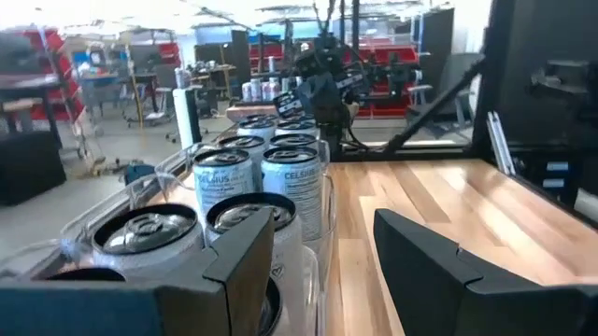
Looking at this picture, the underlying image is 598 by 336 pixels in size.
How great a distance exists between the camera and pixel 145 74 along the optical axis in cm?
463.9

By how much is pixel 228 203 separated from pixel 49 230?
2.81 m

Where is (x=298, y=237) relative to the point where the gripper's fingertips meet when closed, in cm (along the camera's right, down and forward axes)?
(-1.2, 2.1, 6.9)

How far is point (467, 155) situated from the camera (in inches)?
28.53

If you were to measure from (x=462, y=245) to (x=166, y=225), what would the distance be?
37.5 cm

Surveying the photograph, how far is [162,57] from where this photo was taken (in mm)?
4605

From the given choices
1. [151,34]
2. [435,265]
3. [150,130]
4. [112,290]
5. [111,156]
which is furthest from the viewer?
[150,130]

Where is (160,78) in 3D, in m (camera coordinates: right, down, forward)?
(-2.177, -1.419, 4.656)

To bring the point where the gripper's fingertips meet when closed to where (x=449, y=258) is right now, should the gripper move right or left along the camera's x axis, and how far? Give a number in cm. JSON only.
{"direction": "right", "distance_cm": 2.4}

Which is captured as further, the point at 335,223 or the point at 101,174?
the point at 101,174

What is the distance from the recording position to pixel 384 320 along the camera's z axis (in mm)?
293

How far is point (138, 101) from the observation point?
4673mm

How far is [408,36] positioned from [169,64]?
3.46 m

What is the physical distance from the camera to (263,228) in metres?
0.09

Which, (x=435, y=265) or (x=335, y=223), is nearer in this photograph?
(x=435, y=265)

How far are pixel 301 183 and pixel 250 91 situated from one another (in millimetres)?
1763

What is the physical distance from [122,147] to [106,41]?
5.069ft

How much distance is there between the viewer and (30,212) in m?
2.56

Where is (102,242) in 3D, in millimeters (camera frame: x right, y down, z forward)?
(-105, 38, 159)

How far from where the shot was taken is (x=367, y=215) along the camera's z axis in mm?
490

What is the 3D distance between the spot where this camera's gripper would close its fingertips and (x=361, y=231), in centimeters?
35.5

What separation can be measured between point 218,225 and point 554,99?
903mm

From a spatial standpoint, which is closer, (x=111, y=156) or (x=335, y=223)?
(x=335, y=223)

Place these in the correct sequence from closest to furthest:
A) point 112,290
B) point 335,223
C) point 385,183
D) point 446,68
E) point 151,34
point 112,290, point 335,223, point 385,183, point 446,68, point 151,34

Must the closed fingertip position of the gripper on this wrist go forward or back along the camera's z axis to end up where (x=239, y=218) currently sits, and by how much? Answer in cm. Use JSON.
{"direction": "forward", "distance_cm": 6.7}

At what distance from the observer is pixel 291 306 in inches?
7.18

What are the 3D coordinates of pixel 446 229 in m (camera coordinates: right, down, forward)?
(0.211, 0.085, 0.437)
